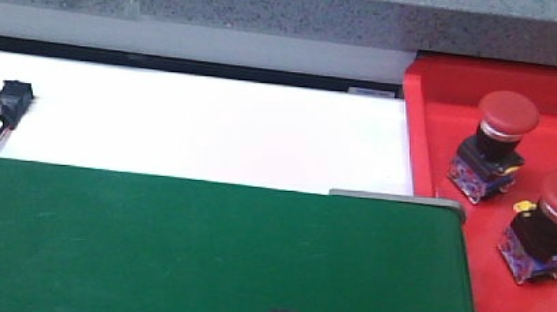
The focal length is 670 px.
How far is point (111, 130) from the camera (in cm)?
50.9
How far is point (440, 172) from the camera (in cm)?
49.6
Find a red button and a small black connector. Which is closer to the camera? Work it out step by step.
Red button: pixel (509, 112), depth ≈ 43.1 cm
Small black connector: pixel (14, 97), depth ≈ 50.6 cm
Comparison: 43.1 < 50.6
Closer to the camera: red button
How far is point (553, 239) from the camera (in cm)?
40.2
